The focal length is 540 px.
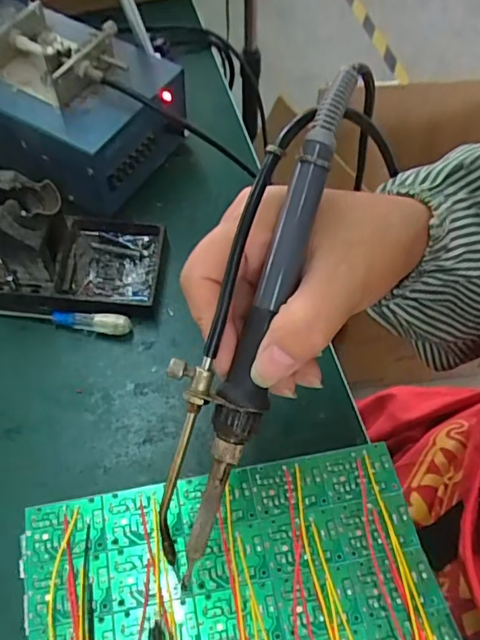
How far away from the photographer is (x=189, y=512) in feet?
0.805

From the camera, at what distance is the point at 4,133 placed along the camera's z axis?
1.365ft

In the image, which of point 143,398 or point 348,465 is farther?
point 143,398

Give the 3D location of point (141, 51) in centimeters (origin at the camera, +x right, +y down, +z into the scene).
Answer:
(-7.8, -21.1, 44.6)

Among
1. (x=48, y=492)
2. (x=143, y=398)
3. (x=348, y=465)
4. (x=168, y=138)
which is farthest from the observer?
(x=168, y=138)

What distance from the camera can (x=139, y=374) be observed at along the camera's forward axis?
36.1cm

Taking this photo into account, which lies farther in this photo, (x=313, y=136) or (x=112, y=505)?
(x=112, y=505)

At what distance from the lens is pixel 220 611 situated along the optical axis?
0.224 metres

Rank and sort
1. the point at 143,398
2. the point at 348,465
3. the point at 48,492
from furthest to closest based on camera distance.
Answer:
the point at 143,398, the point at 48,492, the point at 348,465

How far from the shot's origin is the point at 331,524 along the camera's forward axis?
0.245m

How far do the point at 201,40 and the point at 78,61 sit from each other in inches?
8.13

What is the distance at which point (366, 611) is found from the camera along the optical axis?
0.225 metres

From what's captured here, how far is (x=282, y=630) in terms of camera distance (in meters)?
0.221

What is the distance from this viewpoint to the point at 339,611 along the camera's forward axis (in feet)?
0.737

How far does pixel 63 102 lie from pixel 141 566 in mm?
319

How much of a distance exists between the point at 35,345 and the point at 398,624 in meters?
0.279

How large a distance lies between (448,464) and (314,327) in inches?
9.73

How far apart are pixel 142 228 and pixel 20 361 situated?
134mm

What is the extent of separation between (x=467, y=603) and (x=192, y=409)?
0.200 m

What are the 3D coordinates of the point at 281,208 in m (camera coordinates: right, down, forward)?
(0.016, -0.042, 0.214)

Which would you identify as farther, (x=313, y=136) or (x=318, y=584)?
(x=318, y=584)

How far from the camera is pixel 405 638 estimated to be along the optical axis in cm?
22.0

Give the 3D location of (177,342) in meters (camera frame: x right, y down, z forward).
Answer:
(-0.043, 0.016, 0.378)
